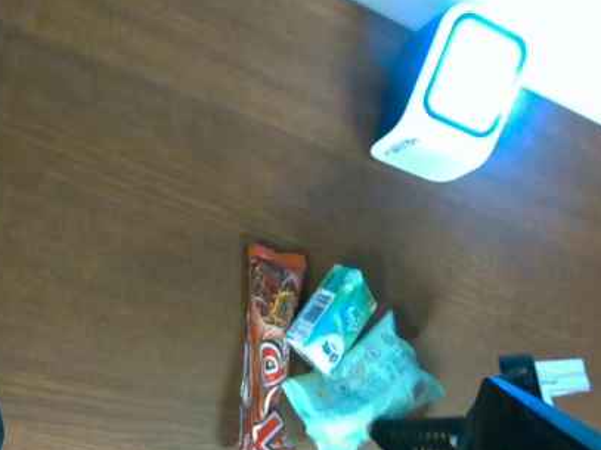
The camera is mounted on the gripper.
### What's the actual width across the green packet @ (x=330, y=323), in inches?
It's about 1.9 in across.

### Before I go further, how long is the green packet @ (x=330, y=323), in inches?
Probably 3.2 in.

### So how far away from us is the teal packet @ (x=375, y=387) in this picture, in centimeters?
The depth is 38.1 cm.

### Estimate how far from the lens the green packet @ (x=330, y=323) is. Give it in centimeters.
Looks like 37.6 cm.

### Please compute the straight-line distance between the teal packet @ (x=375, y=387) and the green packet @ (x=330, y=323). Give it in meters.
They're about 0.064 m apart.

